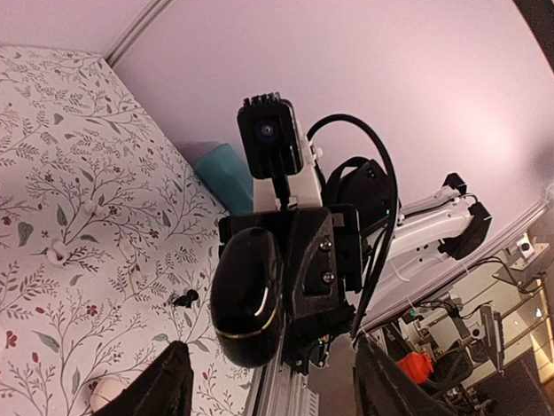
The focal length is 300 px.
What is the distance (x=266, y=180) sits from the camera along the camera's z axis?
20.2cm

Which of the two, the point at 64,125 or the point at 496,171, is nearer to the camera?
the point at 64,125

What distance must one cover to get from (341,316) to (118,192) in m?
0.431

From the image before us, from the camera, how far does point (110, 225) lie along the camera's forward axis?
37.1cm

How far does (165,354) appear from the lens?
0.263 feet

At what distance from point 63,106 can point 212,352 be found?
46.0cm

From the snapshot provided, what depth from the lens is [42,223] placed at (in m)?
0.277

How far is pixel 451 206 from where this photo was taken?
36.4 cm

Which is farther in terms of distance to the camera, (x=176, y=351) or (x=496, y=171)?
(x=496, y=171)

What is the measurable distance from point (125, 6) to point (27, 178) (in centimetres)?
48.4

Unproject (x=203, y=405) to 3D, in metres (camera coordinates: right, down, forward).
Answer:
(-0.089, 0.243, 0.310)

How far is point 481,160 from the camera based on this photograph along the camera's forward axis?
2.066ft

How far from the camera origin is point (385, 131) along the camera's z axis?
0.645m

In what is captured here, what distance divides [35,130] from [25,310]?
263 mm

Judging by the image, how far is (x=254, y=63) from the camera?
0.630 metres

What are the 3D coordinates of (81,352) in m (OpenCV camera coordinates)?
(-0.193, 0.145, 0.234)

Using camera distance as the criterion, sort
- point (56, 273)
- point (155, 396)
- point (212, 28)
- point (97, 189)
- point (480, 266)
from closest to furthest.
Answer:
point (155, 396), point (56, 273), point (97, 189), point (212, 28), point (480, 266)

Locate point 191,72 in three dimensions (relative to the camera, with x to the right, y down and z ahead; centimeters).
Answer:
(-20.4, -32.3, 65.2)

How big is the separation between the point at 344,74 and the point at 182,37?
39.5cm

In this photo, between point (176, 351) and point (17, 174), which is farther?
point (17, 174)

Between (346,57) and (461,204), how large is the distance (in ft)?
1.367

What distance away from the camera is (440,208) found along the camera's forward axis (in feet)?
1.191

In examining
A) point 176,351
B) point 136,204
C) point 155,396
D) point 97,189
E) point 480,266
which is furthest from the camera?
point 480,266
